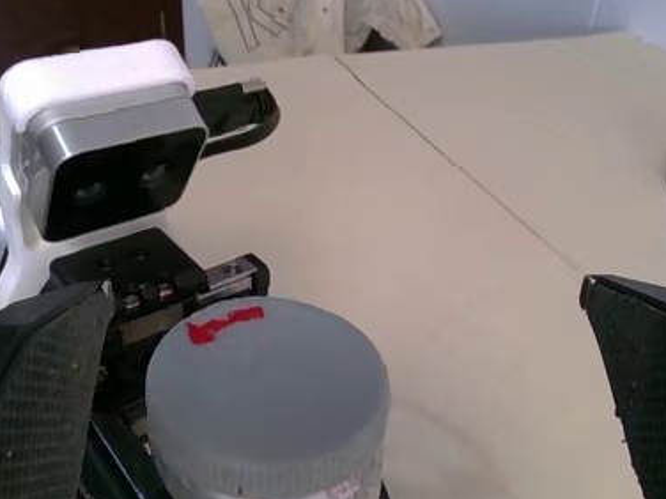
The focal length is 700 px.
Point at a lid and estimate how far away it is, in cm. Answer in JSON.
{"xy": [264, 388], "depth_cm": 14.0}
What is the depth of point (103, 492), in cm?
14.5
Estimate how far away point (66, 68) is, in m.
0.148
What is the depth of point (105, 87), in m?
0.147
